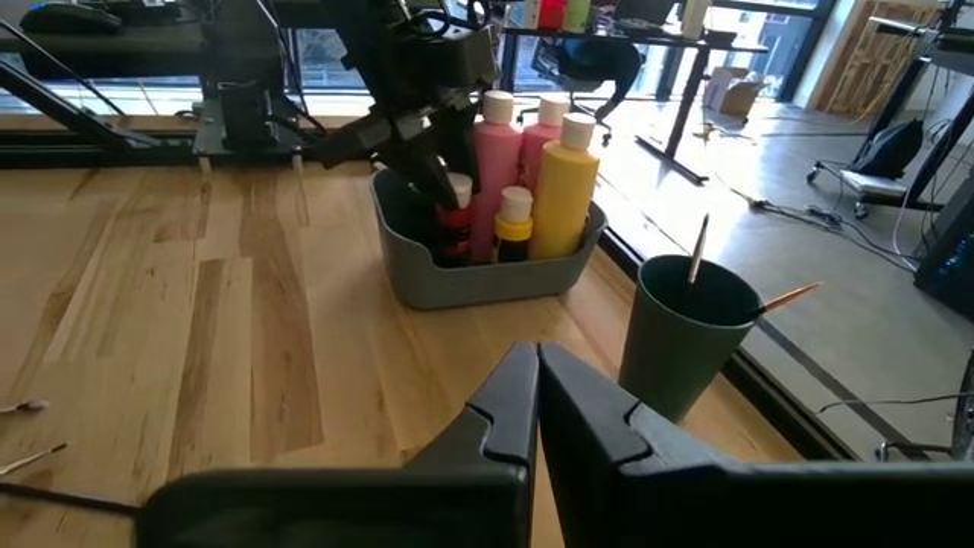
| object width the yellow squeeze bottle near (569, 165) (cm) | 5 |
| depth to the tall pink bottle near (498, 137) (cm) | 42 |
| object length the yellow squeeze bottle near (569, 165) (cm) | 13 |
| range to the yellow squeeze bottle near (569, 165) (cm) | 41 |
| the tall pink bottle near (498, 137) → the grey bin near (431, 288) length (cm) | 14 |
